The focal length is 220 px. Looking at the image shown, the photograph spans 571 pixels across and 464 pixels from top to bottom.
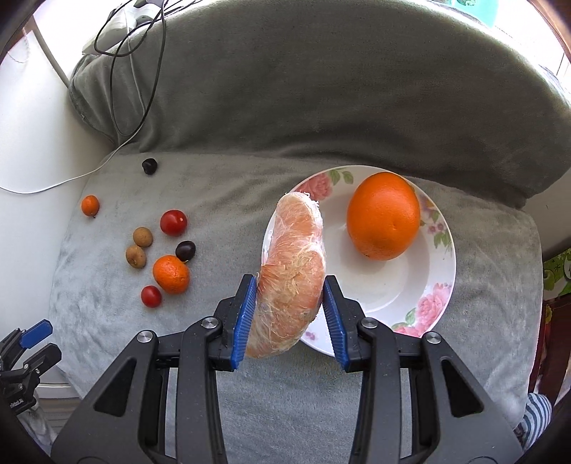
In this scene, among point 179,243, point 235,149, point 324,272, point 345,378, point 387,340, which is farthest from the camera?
point 235,149

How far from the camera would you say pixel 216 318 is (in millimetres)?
78

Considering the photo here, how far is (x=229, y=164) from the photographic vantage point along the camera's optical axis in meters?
0.267

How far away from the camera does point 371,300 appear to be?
0.598ft

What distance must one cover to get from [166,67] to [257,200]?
0.207 meters

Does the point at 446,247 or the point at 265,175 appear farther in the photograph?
the point at 265,175

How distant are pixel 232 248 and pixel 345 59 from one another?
219mm

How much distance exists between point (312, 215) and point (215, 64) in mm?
201

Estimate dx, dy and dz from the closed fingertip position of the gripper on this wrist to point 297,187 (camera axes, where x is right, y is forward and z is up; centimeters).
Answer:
(0.9, 7.7, 7.1)

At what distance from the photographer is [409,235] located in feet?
0.501

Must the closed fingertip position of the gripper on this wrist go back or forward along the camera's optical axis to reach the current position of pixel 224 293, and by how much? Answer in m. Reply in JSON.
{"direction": "forward", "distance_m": 0.077}

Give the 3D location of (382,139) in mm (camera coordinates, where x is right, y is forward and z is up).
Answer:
(109, 222, 98)

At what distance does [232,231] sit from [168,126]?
0.226m

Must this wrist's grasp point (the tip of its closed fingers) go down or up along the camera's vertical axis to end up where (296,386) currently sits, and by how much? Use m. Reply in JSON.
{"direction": "down", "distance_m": 0.111}

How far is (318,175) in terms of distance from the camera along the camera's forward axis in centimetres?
21.1

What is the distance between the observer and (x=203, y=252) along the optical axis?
227 mm

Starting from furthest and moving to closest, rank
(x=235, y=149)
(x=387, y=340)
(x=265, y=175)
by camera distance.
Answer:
(x=235, y=149) → (x=265, y=175) → (x=387, y=340)

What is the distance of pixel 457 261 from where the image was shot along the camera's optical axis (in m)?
0.184

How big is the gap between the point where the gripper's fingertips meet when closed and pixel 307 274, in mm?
29

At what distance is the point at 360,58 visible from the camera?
0.480 feet

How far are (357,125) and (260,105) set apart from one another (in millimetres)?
114

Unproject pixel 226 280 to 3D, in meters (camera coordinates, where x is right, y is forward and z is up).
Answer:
(-0.061, 0.212, -0.056)

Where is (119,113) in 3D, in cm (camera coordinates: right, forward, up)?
(-29.4, 26.5, 19.5)

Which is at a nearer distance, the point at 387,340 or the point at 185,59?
the point at 387,340

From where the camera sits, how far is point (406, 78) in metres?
0.148

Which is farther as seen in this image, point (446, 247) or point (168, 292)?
point (168, 292)

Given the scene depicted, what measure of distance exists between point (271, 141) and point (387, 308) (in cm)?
24.2
